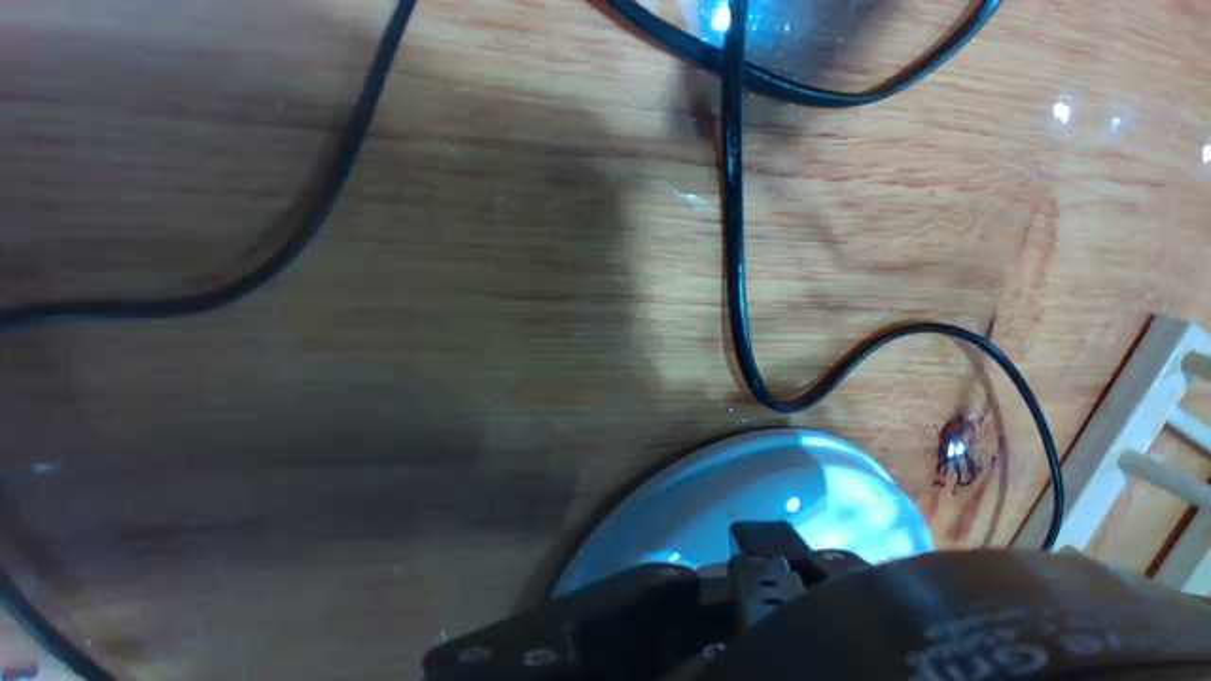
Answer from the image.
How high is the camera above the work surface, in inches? It's 7.5 in up.
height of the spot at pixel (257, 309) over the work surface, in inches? It's 0.0 in up.
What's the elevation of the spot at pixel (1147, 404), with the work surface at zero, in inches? It's 0.7 in up.
